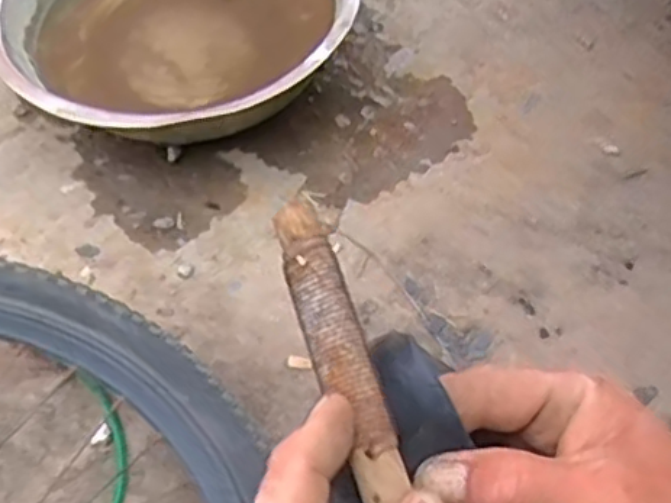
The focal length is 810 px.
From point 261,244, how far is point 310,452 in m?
0.630

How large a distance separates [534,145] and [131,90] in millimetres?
447

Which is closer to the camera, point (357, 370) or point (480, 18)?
point (357, 370)

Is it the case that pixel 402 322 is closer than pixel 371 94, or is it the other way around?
pixel 402 322

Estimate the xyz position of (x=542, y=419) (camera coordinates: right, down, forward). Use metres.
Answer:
(0.072, 0.059, 0.274)

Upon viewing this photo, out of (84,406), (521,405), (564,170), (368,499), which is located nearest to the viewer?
(368,499)

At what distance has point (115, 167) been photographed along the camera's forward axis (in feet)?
3.045

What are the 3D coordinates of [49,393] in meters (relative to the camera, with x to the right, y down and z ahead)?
(-0.258, 0.132, 0.779)

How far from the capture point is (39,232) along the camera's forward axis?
0.891 metres

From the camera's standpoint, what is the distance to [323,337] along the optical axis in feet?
0.861

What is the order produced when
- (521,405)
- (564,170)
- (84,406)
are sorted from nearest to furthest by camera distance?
(521,405)
(84,406)
(564,170)

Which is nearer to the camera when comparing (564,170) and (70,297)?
(70,297)

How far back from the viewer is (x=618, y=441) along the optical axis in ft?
0.832

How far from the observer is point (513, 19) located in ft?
3.270

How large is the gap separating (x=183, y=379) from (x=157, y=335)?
0.044 metres

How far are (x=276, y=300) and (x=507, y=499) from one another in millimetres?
576

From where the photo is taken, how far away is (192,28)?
996 mm

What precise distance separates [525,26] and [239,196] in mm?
406

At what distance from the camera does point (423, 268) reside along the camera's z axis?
2.667 feet

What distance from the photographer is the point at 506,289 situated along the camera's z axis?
79.2 centimetres

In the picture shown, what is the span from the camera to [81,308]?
0.711 m

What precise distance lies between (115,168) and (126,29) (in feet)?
0.580

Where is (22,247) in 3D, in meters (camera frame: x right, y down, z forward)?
(-0.314, -0.001, 0.882)
